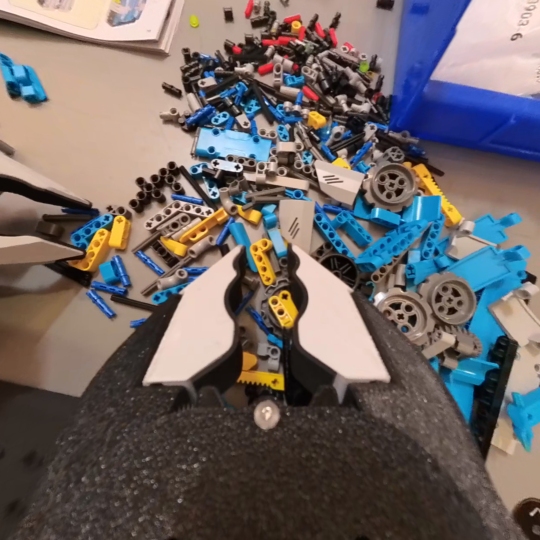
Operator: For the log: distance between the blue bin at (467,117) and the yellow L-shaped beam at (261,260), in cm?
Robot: 16.5
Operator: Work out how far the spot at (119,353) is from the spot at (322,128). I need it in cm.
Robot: 20.6
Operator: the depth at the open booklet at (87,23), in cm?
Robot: 19.3
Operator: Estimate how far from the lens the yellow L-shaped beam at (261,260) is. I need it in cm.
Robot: 16.5
